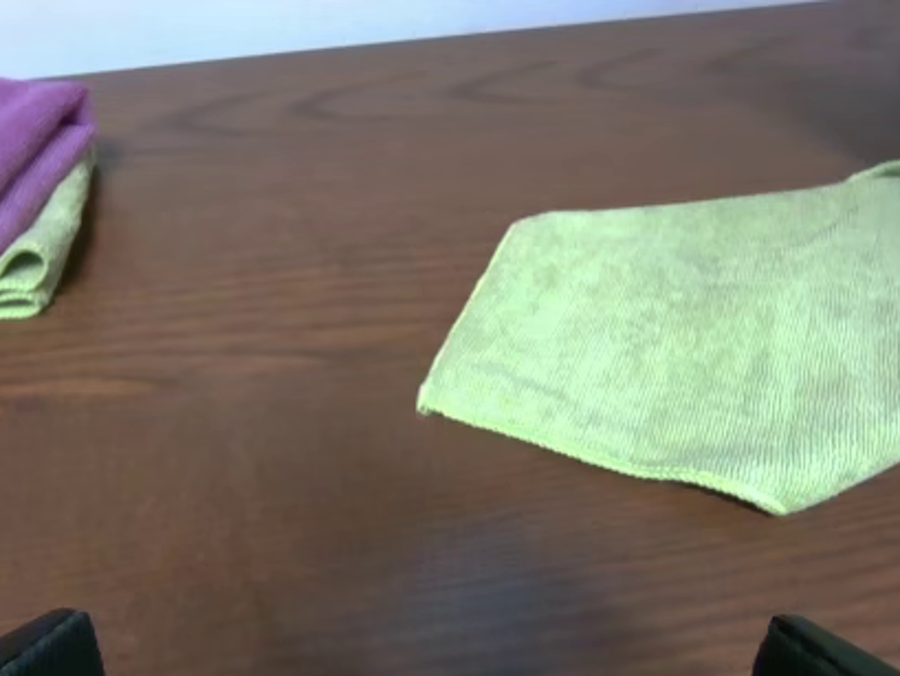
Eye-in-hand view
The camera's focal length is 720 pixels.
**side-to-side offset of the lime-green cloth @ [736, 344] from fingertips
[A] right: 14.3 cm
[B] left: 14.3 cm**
[A]

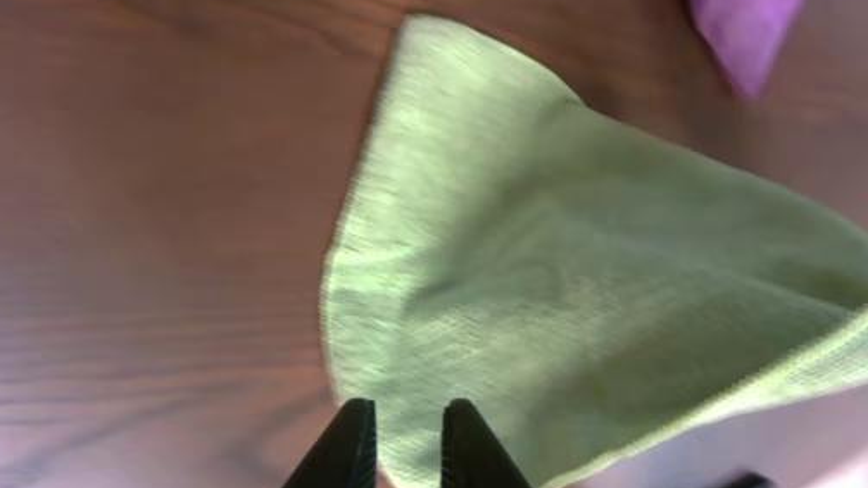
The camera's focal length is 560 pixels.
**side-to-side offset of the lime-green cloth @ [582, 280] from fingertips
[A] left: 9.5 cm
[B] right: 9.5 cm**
[B]

